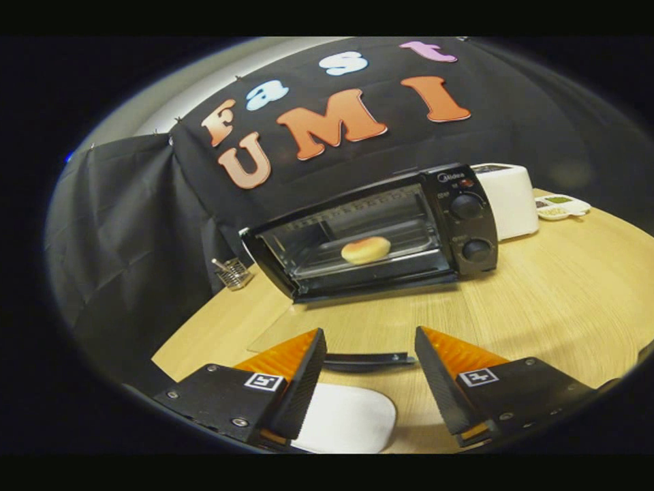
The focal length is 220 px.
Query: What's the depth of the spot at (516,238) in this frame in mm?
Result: About 259 mm
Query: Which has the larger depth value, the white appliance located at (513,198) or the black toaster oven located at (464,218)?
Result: The white appliance
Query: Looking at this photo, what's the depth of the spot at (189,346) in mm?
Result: About 473 mm
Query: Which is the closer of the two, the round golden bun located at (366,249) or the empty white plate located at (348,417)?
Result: The empty white plate
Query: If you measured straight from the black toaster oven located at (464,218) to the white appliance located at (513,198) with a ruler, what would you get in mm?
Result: About 134 mm
